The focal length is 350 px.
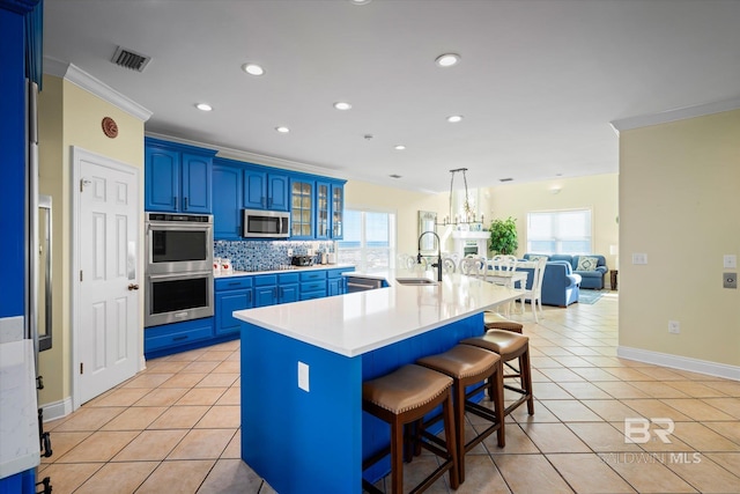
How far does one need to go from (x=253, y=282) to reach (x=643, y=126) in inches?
183

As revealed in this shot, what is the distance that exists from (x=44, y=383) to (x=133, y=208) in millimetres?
1506

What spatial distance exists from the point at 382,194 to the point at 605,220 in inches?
257

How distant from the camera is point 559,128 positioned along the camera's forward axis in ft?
12.4

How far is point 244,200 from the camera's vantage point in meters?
4.66

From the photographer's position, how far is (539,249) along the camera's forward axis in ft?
34.6

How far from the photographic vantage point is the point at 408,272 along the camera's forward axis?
4465 millimetres

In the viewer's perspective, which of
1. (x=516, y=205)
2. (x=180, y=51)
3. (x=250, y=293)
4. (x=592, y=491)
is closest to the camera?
(x=592, y=491)

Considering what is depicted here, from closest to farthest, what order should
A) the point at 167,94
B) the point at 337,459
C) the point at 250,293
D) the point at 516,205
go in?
the point at 337,459 → the point at 167,94 → the point at 250,293 → the point at 516,205

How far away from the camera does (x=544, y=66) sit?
7.95 feet

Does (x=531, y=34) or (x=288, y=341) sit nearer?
(x=288, y=341)

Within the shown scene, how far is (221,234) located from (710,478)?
4705mm

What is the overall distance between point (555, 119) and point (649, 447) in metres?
2.85

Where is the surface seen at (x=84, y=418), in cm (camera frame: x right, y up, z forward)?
(-203, -122, 248)

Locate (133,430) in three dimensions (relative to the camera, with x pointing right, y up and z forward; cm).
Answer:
(-157, -122, 231)

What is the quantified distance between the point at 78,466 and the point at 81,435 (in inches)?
15.8

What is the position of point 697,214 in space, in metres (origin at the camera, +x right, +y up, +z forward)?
(3.10, 0.31, 3.29)

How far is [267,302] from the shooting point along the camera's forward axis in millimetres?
4570

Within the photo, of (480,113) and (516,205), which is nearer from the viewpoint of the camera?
(480,113)

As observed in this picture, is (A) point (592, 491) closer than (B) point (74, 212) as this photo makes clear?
Yes

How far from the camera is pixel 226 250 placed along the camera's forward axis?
15.6 feet

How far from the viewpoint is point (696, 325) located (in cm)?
330

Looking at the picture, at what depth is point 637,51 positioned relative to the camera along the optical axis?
223 cm
